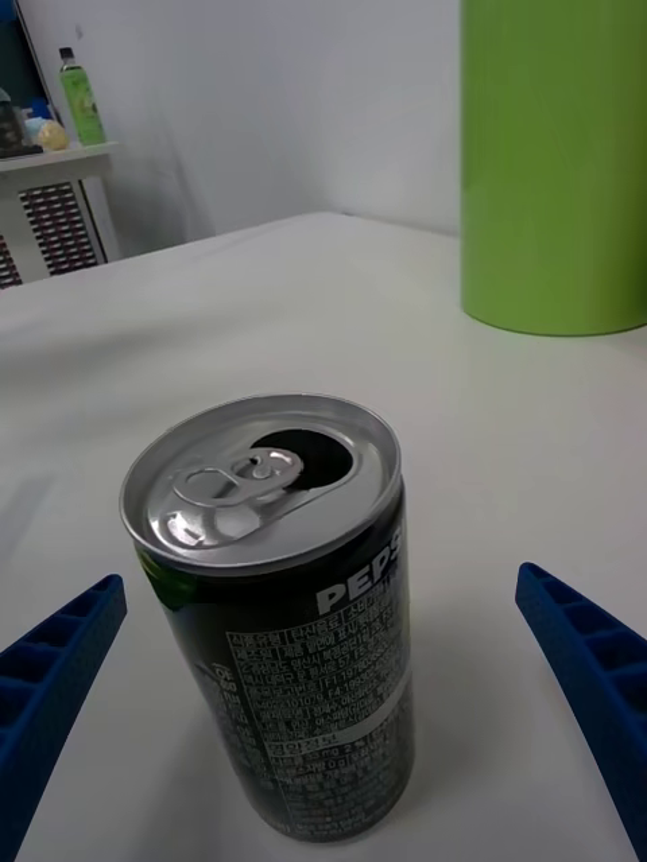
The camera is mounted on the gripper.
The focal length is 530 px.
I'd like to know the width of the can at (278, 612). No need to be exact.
It measures about 5 centimeters.

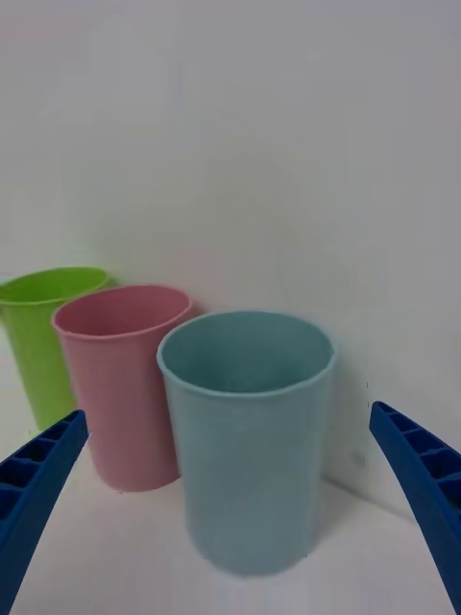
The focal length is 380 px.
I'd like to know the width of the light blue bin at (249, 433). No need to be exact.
It measures about 14 centimeters.

